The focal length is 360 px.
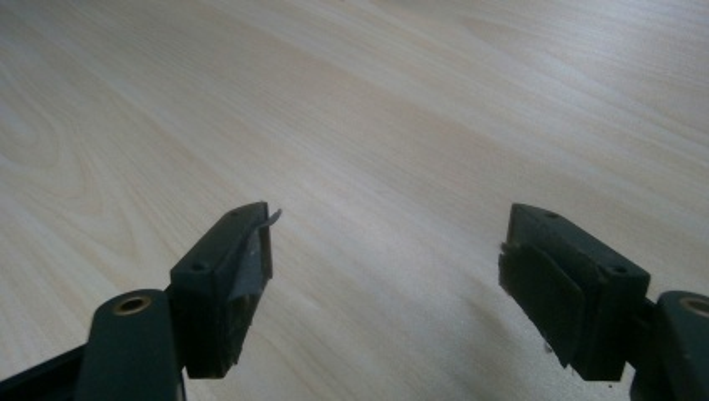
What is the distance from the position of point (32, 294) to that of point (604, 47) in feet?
0.897

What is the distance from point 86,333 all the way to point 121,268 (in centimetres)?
2.5

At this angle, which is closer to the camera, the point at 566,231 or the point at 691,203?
the point at 566,231

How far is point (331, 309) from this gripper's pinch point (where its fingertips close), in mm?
39

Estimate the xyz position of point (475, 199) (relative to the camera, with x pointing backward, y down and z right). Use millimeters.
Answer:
(-141, 0, 47)

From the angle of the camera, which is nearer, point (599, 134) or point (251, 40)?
point (599, 134)

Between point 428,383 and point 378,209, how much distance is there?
6.3 cm

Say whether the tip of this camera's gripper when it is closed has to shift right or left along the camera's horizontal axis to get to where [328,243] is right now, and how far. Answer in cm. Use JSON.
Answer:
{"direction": "left", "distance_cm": 1.9}

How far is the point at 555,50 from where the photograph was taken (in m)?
0.176

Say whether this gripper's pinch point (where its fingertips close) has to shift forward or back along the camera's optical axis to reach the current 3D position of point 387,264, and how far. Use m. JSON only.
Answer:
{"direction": "forward", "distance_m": 0.020}

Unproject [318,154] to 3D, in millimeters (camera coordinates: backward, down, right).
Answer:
(-161, -20, -16)

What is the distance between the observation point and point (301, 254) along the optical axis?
0.455 ft

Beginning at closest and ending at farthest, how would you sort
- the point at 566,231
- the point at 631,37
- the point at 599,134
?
1. the point at 566,231
2. the point at 599,134
3. the point at 631,37

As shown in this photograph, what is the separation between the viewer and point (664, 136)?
0.145m

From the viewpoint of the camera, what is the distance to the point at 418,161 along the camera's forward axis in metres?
0.153

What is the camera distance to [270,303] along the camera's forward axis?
13.0cm

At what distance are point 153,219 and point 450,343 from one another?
0.421ft

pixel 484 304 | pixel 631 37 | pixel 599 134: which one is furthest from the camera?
pixel 631 37

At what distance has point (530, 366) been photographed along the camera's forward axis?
0.111 meters

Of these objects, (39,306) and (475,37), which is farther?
(475,37)

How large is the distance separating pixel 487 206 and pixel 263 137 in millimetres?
103

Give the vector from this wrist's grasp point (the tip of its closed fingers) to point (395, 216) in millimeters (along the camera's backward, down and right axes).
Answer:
(-30, 0, 7)

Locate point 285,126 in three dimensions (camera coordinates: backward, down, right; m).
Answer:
(-0.172, -0.035, -0.032)

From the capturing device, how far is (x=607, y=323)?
0.218 ft

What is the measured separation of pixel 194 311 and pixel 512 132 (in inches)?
5.54

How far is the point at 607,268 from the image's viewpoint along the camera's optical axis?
2.59 inches

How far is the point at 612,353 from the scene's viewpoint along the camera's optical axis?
0.068 meters
